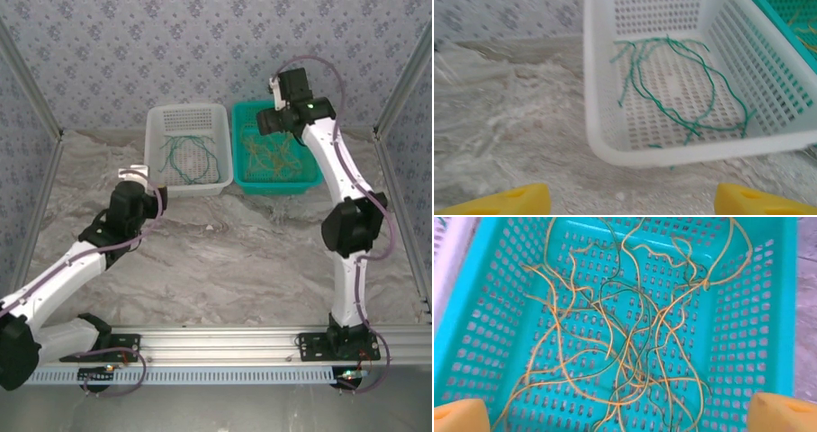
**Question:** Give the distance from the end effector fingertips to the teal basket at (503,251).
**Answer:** 21.3cm

